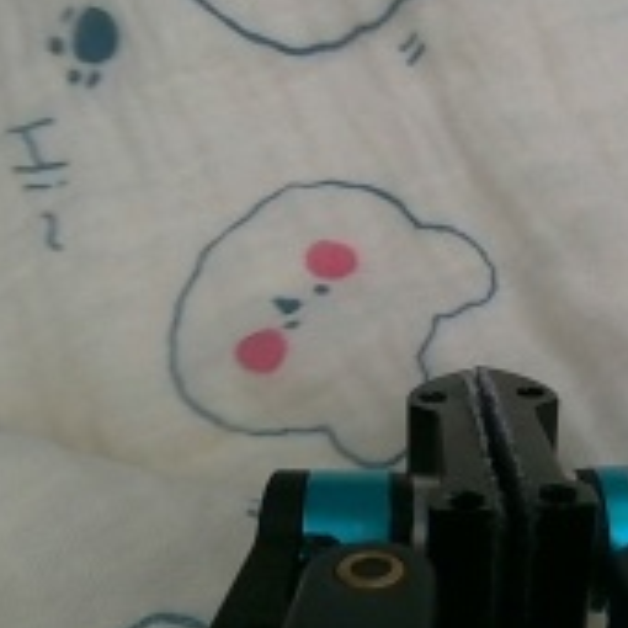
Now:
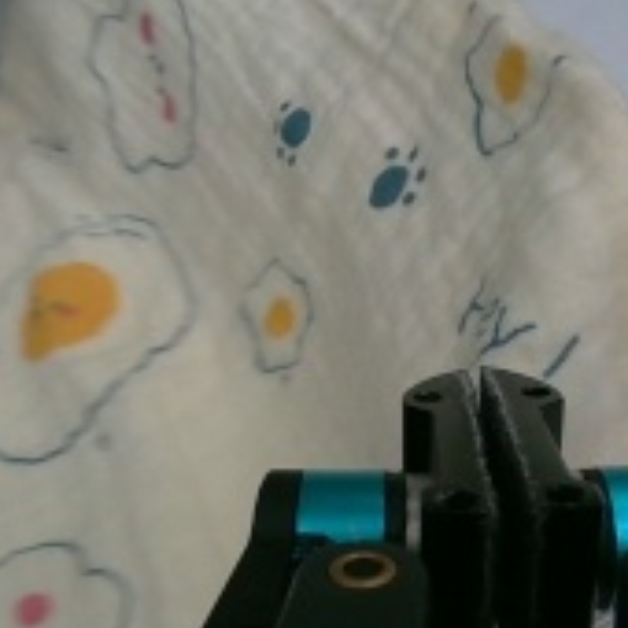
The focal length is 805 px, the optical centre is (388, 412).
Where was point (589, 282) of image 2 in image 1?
out of view
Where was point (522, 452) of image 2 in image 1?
on the gripper
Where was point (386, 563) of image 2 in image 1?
on the gripper
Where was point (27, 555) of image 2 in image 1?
[194, 273]
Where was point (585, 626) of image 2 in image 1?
on the gripper
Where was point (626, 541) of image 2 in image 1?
on the gripper
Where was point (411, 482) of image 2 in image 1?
on the gripper
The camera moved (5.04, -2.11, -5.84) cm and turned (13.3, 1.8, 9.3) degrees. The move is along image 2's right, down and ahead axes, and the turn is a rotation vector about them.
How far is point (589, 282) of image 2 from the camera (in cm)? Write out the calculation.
In image 1: out of view, so can't triangulate
Estimated depth ≈ 13.2 cm
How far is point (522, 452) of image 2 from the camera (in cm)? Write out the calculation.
In image 1: it moves with the camera, so can't triangulate
Estimated depth ≈ 8.6 cm
